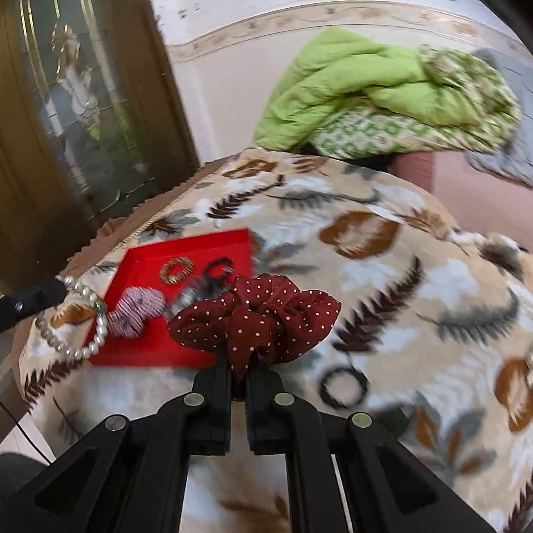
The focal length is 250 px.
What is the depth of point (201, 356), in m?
0.270
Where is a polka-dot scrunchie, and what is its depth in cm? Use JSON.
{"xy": [265, 315], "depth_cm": 11.5}
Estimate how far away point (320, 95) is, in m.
0.454
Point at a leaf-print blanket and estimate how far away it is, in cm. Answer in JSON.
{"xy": [445, 311], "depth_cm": 25.9}
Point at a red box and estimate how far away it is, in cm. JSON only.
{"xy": [158, 252], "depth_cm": 45.6}
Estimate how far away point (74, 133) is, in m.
0.634
